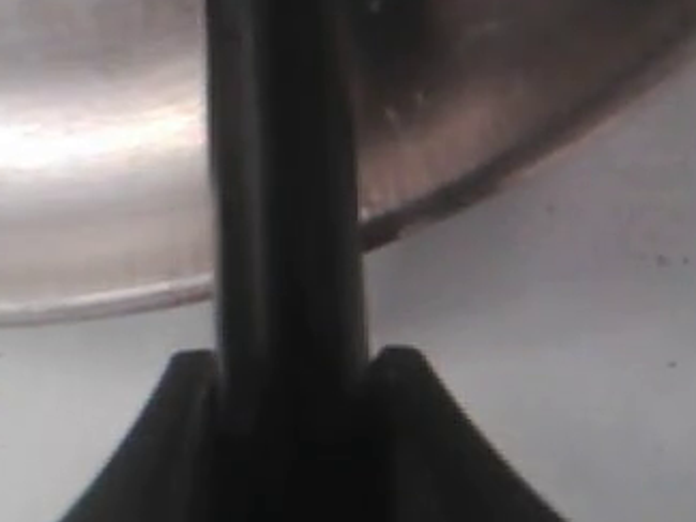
The knife near [279, 63] is at a depth of 9.5 centimeters.
The estimated depth of point [298, 178] from the camera is 9.7 centimeters.
Relative to the camera, point [223, 490] sits at a depth of 10.1 centimeters.
Measured from the camera, point [106, 518] is 8.2 centimeters away.
